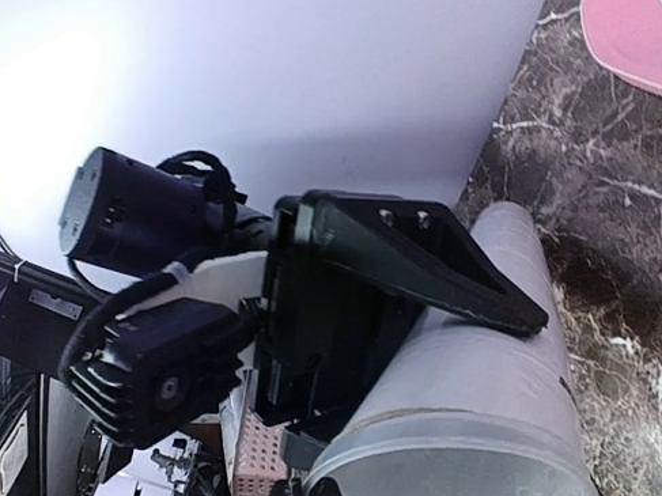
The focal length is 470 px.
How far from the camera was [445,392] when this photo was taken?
0.094 m

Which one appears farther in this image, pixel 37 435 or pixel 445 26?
pixel 37 435

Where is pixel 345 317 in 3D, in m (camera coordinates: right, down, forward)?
(0.006, 0.028, 0.184)

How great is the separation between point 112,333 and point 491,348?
0.338 feet

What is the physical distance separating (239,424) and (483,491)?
0.658 metres

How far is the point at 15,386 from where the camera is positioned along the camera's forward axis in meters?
4.149

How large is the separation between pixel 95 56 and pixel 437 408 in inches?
26.51

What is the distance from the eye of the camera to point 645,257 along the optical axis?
294mm

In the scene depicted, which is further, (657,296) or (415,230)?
(657,296)

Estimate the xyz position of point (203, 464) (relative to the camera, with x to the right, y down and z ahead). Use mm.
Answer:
(-1049, 1800, 3492)

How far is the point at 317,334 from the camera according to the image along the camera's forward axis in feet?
0.583

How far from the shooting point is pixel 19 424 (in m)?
4.010

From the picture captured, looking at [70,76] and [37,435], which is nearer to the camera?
[70,76]

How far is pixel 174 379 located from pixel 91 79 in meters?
0.611

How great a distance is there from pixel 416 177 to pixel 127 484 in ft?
11.350

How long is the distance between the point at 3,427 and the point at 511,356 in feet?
17.997

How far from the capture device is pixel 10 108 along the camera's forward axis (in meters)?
0.581

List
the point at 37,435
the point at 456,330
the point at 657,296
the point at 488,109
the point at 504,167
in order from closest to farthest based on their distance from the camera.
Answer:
the point at 456,330 → the point at 657,296 → the point at 504,167 → the point at 488,109 → the point at 37,435

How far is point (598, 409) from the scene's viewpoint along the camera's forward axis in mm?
287

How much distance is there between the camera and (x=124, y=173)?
0.637 feet

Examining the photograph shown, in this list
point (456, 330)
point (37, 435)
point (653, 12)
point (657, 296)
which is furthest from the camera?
point (37, 435)

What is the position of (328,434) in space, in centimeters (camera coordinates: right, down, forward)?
(-0.1, 7.3, 17.2)

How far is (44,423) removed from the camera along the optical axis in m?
4.466
